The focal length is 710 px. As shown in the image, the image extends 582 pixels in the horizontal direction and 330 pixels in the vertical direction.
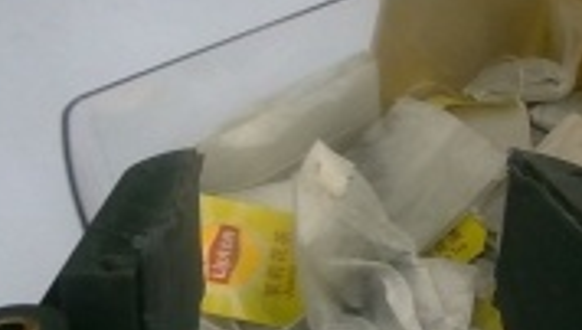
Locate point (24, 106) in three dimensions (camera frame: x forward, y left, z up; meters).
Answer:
(0.361, 0.136, 0.030)

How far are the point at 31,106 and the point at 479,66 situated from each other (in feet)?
0.79

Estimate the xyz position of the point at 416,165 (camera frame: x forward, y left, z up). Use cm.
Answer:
(17.6, -3.1, 0.0)

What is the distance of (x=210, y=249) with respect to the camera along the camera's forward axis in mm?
153

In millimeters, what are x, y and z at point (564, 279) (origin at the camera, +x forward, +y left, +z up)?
(82, -31, -13)

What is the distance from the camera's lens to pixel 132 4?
1.464ft

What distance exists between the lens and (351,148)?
0.19m

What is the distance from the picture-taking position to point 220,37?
1.438ft

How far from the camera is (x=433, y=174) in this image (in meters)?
0.17

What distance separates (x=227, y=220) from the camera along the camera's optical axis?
0.510 ft

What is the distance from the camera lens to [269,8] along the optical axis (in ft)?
1.55

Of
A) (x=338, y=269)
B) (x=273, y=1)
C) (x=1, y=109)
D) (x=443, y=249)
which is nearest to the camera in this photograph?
(x=338, y=269)

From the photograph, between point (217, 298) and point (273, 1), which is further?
point (273, 1)

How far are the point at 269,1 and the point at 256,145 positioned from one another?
0.32 meters

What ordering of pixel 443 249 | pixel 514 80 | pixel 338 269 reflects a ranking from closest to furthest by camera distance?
pixel 338 269, pixel 443 249, pixel 514 80

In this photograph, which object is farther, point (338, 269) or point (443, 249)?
point (443, 249)

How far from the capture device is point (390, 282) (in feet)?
0.47

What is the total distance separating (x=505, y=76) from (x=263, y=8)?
11.48 inches

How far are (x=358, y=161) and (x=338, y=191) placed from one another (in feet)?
0.13

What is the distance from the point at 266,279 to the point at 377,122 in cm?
5.9

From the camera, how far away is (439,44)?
200 mm

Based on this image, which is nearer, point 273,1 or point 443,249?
point 443,249

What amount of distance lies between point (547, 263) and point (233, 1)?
0.41m
